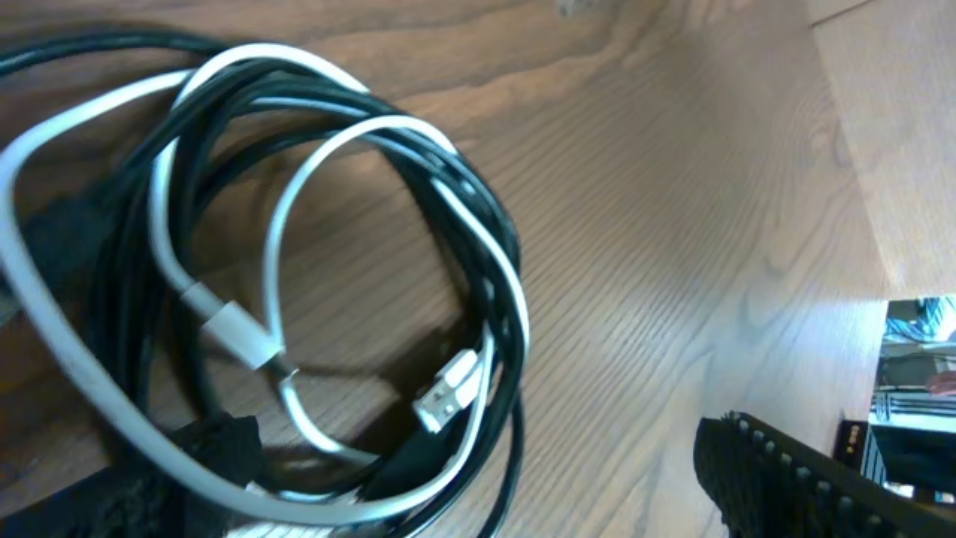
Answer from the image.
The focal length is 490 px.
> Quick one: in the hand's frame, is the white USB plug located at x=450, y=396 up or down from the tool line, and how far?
down 28 millimeters
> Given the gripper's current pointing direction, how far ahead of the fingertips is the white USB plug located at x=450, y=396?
45 millimeters
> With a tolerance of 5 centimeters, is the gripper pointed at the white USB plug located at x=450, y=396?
yes
